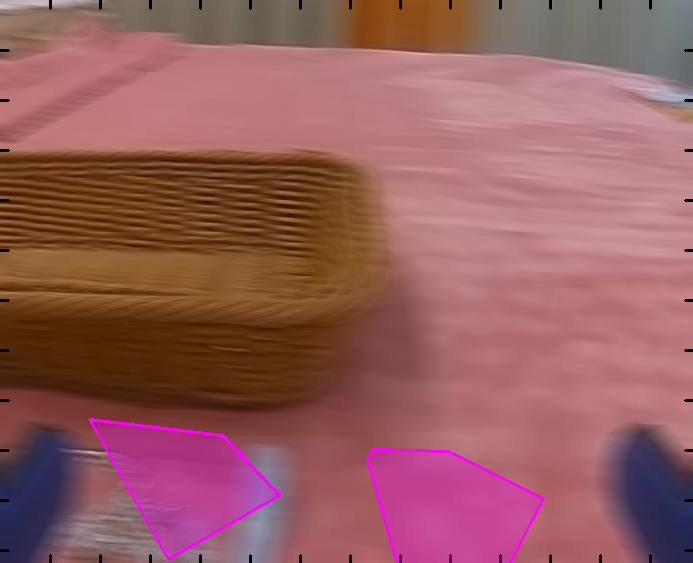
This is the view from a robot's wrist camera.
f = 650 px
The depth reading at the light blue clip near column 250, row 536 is 192 mm.
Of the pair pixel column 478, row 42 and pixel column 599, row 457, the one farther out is pixel column 478, row 42.
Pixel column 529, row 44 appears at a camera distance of 2002 mm.
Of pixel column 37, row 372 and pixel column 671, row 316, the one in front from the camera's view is pixel column 37, row 372.
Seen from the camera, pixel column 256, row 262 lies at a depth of 368 mm.
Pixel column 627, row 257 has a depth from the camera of 408 mm.
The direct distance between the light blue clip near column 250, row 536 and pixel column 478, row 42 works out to 2070 mm.
